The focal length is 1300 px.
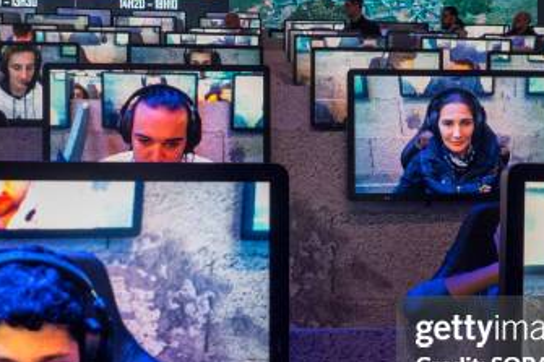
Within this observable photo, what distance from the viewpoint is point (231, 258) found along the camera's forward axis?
1186mm

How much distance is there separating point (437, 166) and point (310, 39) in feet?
16.5

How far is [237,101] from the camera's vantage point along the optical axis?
3629 mm

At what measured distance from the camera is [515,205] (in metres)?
1.19

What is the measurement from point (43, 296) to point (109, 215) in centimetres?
9

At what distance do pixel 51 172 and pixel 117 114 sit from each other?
241 centimetres

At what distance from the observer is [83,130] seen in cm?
354

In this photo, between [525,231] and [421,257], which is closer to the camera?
[525,231]

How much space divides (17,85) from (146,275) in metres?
3.82

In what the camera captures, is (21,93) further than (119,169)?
Yes

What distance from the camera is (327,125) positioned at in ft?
13.6

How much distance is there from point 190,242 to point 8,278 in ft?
0.54

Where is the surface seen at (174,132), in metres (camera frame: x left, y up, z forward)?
(0.26, 0.13, 3.52)

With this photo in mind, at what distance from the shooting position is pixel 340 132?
370 centimetres

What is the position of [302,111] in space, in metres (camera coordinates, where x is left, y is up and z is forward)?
(-0.10, 0.24, 4.41)

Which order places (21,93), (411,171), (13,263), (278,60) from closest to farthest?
(13,263) < (411,171) < (21,93) < (278,60)

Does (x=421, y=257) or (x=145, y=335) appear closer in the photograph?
(x=145, y=335)

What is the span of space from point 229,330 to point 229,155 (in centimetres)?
237

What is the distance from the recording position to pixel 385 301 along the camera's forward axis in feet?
11.5

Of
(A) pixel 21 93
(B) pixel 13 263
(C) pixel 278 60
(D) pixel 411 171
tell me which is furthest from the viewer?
(C) pixel 278 60

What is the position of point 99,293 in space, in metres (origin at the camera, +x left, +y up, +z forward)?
(0.15, -0.10, 1.16)

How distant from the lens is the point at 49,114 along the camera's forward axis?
142 inches

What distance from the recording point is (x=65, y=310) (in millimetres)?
1157
